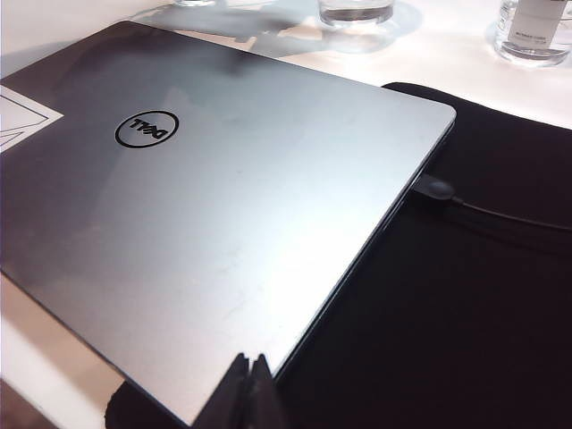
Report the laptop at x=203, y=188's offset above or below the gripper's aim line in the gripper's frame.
21 mm down
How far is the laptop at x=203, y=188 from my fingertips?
139 mm
